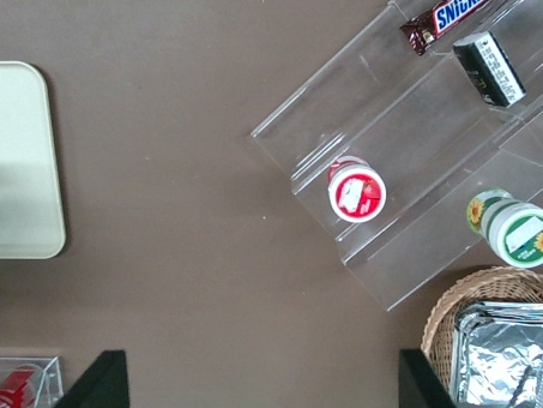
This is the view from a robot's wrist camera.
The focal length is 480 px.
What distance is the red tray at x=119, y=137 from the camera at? no red tray in view
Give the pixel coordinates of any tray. x=2, y=145
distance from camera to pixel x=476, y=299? approx. 24.4 inches
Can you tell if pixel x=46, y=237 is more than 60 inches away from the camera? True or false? false
